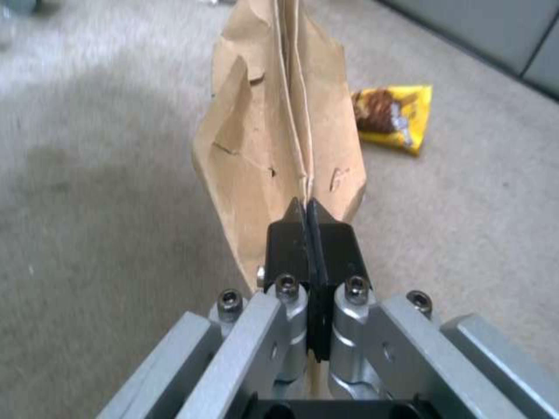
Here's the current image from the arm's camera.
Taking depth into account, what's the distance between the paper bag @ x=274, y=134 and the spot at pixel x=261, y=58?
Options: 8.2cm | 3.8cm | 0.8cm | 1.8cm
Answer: 3.8cm
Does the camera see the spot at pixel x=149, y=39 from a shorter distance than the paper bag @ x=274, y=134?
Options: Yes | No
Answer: No
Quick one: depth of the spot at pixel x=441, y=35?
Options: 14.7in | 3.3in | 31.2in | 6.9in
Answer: 31.2in
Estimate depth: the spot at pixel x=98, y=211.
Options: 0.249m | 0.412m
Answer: 0.249m
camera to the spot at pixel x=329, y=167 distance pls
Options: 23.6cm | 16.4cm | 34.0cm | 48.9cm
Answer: 16.4cm
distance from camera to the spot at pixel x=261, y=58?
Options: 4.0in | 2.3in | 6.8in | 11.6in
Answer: 6.8in
